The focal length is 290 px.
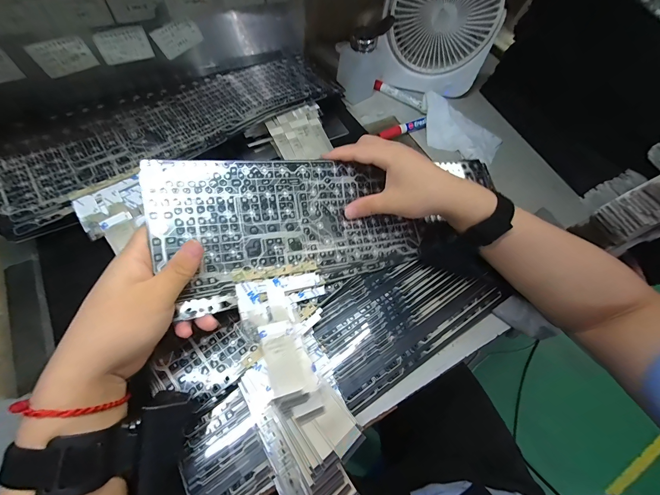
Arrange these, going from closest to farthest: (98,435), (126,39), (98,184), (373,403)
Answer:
(98,435), (373,403), (98,184), (126,39)

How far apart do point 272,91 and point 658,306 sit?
52.9 cm

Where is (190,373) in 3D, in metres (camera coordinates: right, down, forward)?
(-0.127, 0.114, 0.261)

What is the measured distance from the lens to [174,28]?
39.2cm

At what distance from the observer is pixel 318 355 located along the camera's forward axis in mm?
290

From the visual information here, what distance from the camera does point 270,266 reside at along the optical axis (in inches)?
11.42

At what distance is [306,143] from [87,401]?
350 millimetres

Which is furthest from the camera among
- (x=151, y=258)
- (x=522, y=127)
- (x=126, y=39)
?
(x=522, y=127)

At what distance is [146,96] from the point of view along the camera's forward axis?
0.42 m

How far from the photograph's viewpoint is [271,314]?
27.9cm

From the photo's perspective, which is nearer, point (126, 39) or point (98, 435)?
point (98, 435)

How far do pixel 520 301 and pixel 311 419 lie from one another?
29.4 cm

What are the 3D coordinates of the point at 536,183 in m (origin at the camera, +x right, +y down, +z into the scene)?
(0.377, -0.118, 0.527)

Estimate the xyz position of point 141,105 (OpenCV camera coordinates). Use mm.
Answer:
(-269, -202, 410)

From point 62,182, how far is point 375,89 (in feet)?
1.67

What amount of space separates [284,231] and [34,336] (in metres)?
0.28

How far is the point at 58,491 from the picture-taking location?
0.585 feet

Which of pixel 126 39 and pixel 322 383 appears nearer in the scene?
pixel 322 383

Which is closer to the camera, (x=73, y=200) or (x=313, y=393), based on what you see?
(x=313, y=393)

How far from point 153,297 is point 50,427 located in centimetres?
9.7

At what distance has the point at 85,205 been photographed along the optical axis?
1.076 feet

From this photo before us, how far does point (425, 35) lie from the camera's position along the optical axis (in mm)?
493

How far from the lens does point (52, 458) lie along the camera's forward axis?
18.0 centimetres
